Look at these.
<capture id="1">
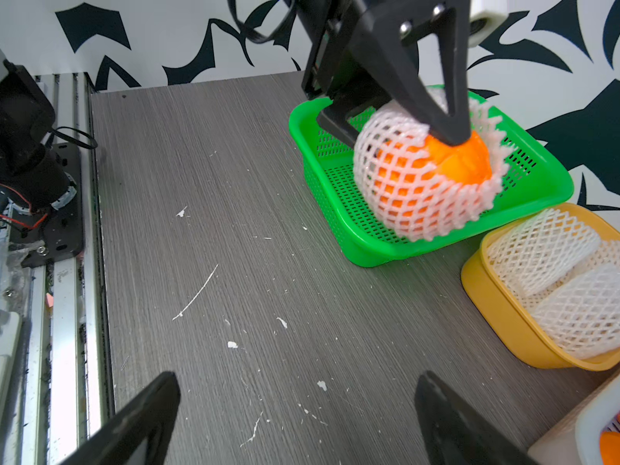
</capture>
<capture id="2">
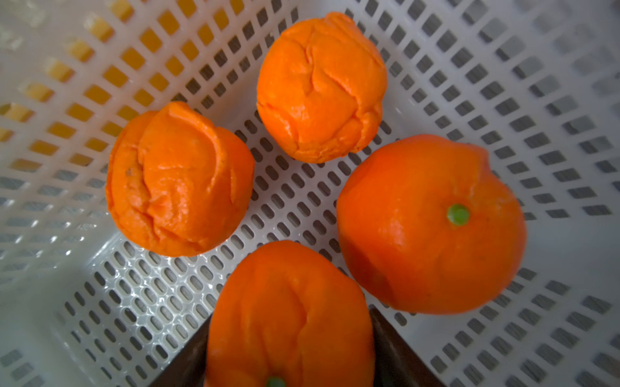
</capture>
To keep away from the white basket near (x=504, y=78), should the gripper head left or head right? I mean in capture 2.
Left
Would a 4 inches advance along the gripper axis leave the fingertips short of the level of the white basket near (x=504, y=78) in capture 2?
No
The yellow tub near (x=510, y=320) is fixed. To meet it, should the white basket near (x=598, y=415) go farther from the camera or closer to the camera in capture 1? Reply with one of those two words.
Farther
